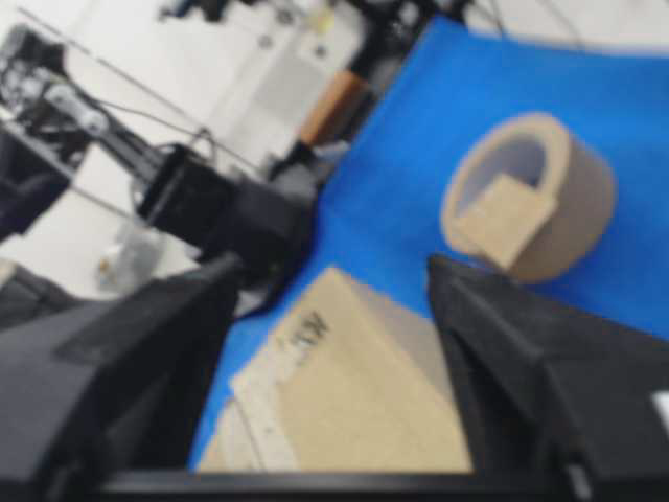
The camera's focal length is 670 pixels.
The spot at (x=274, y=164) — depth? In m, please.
0.898 m.
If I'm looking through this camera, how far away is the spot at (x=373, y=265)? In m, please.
0.594 m.
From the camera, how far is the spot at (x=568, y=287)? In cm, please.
39.7 cm.
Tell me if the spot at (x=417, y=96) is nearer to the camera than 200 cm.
Yep.
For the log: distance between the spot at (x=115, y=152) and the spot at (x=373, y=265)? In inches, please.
14.6 in.
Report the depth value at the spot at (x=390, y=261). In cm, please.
57.3 cm.
